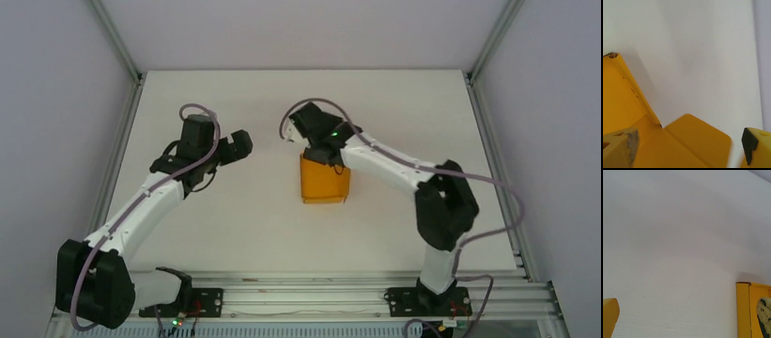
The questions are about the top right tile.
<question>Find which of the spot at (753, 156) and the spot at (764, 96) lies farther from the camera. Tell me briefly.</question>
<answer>The spot at (764, 96) is the farther one.</answer>
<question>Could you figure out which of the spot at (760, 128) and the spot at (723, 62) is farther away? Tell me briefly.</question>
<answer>Looks like the spot at (760, 128).</answer>
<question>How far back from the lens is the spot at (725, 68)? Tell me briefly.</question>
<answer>32.7 cm.</answer>
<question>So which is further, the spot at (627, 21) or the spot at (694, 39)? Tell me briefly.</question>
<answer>The spot at (694, 39) is the farther one.</answer>
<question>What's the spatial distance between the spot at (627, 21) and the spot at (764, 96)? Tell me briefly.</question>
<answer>Best guess: 50.1 cm.</answer>
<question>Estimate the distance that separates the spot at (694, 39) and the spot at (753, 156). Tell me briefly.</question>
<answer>My estimate is 21.4 cm.</answer>
